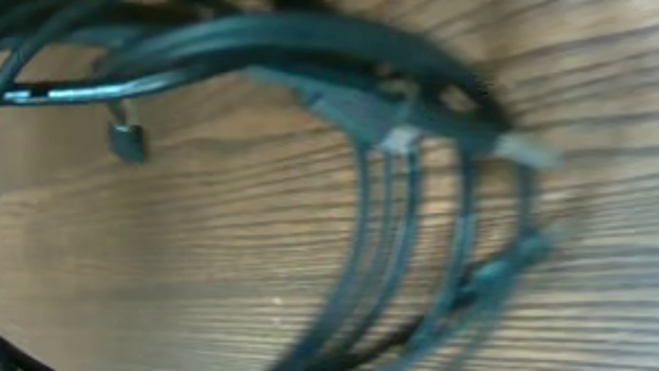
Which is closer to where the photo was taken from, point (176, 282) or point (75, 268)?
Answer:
point (176, 282)
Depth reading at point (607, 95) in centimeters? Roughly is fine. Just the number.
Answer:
20
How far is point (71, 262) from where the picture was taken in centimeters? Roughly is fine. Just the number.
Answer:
43
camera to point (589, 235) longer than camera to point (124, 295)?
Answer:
No
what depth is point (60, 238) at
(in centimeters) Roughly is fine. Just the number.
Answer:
43
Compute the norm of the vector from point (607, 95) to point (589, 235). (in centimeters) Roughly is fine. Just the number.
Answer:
4
